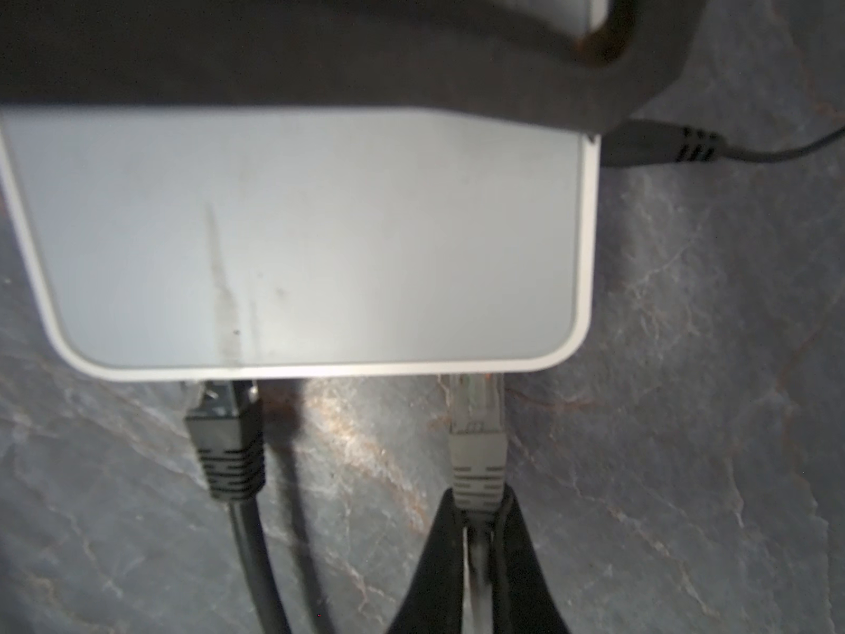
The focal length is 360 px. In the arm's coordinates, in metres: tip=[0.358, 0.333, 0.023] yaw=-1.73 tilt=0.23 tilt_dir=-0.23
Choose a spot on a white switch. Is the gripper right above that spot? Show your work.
White switch: pixel (301, 235)
Spot straight below the gripper: (469, 482)
Offset right in the image ≈ -0.030 m
Offset up in the image ≈ 0.068 m
Image right, in the arm's axes = (cos(yaw), sin(yaw)) = (cos(-1.73), sin(-1.73)) = (-0.159, -0.987)
Image up, in the arm's axes = (-sin(yaw), cos(yaw)) = (0.987, -0.159)
Move = offset right * image right + offset up * image up = -0.030 * (-0.159, -0.987) + 0.068 * (0.987, -0.159) = (0.072, 0.019) m
New position = tip + move = (0.358, 0.333) + (0.072, 0.019) = (0.430, 0.352) m
Length of the move = sqrt(0.072^2 + 0.019^2) = 0.074 m
Lined up (within 0.02 m)? 0.074 >= 0.02, so no
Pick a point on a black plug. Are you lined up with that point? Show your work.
Black plug: pixel (224, 434)
Spot straight below the gripper: (469, 482)
Offset right in the image ≈ -0.056 m
Offset up in the image ≈ 0.025 m
Image right, in the arm's axes = (cos(yaw), sin(yaw)) = (cos(-1.73), sin(-1.73)) = (-0.159, -0.987)
Image up, in the arm's axes = (-sin(yaw), cos(yaw)) = (0.987, -0.159)
Move = offset right * image right + offset up * image up = -0.056 * (-0.159, -0.987) + 0.025 * (0.987, -0.159) = (0.034, 0.051) m
New position = tip + move = (0.358, 0.333) + (0.034, 0.051) = (0.392, 0.384) m
Length of the move = sqrt(0.034^2 + 0.051^2) = 0.061 m
Lined up (within 0.02 m)? 0.061 >= 0.02, so no
